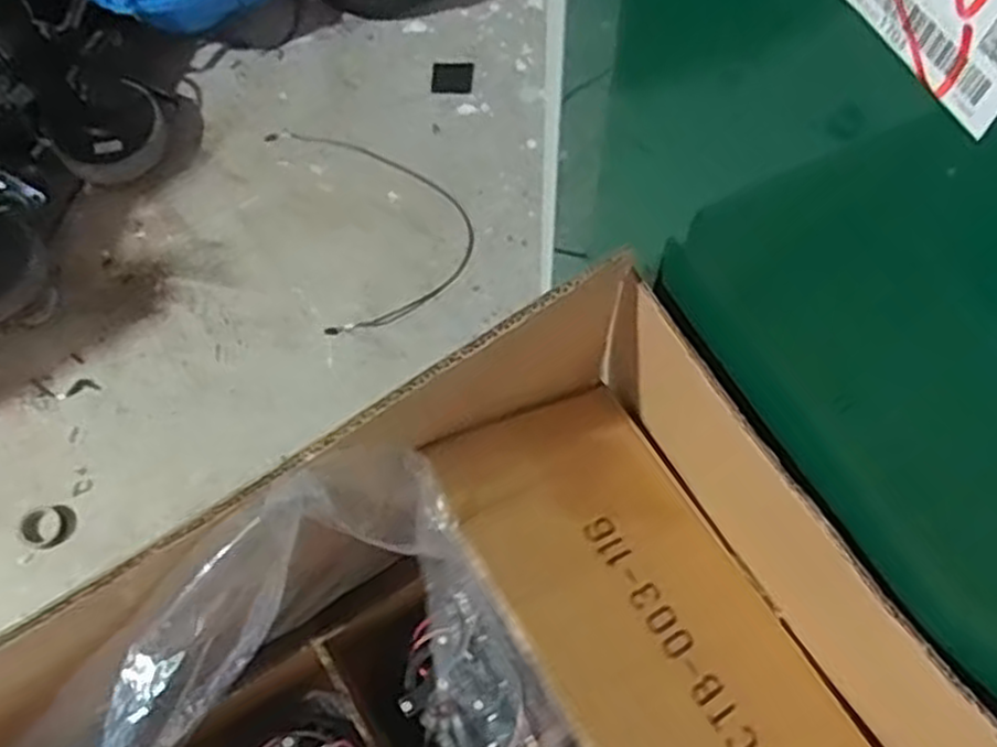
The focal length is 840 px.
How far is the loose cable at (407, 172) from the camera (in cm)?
115.1
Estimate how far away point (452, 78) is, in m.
1.23
